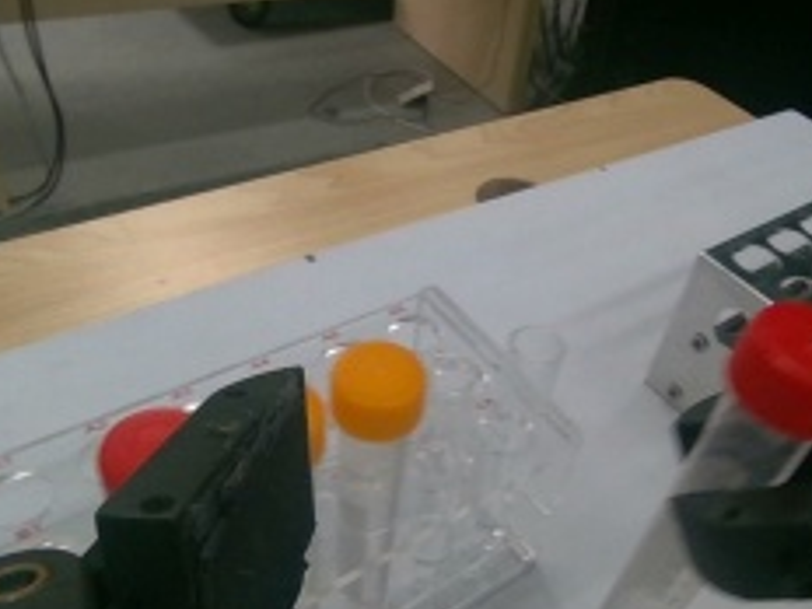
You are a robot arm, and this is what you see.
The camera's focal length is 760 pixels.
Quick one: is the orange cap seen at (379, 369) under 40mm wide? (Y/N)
Y
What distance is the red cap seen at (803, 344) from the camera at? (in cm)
11.5cm
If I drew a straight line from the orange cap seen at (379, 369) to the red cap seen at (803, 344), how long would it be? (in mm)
85mm
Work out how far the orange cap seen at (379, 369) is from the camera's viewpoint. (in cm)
16.2cm
